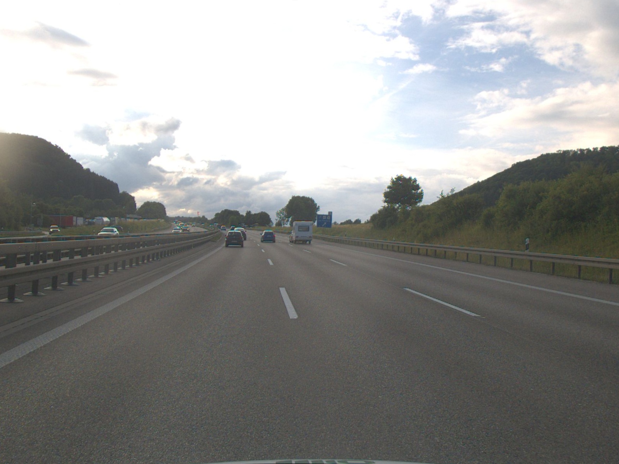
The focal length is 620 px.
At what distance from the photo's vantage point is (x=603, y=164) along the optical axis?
123 feet

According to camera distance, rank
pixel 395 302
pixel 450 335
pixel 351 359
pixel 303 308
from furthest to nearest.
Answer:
pixel 395 302
pixel 303 308
pixel 450 335
pixel 351 359

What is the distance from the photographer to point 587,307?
514 inches

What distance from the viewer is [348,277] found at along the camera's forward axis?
20705 mm

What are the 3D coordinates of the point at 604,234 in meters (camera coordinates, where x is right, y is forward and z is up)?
(14.63, 31.41, -0.14)

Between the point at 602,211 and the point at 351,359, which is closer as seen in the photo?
the point at 351,359

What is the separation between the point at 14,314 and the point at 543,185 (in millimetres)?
37691

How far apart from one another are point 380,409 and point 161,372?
99.6 inches

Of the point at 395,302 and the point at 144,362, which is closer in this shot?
the point at 144,362

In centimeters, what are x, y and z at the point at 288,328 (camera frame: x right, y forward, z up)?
(-32, 971, -144)

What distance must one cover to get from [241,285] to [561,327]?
9.21 m

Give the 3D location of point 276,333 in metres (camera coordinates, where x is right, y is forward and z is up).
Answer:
(-0.50, 9.29, -1.43)

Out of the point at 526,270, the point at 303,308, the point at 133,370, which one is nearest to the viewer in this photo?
the point at 133,370

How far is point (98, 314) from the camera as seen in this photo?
11.1 m

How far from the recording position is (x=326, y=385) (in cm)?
621

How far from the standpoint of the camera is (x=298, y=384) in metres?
6.23

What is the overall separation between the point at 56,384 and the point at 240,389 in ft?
6.03

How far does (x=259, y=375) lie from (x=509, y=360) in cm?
308

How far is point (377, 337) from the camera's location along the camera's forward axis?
9.03 metres

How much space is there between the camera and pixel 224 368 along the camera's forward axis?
690 cm

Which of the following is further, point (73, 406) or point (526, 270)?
point (526, 270)

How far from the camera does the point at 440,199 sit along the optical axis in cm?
5973

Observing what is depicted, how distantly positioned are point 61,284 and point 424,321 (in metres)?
9.96
